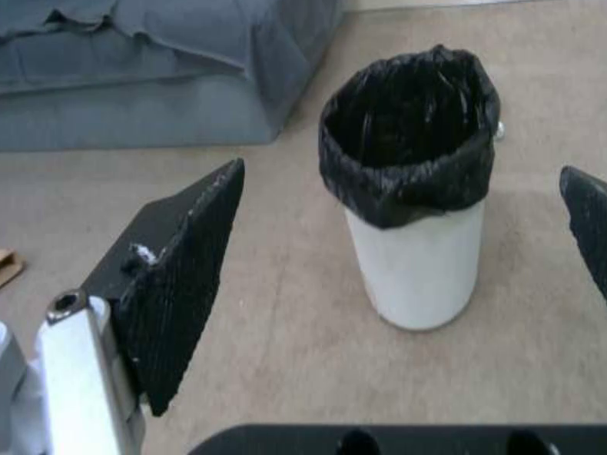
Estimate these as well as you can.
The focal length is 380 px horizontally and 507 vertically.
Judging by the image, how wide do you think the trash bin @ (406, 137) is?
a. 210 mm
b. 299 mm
a. 210 mm
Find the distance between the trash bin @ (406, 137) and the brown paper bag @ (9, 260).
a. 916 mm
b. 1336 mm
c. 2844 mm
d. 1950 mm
a. 916 mm
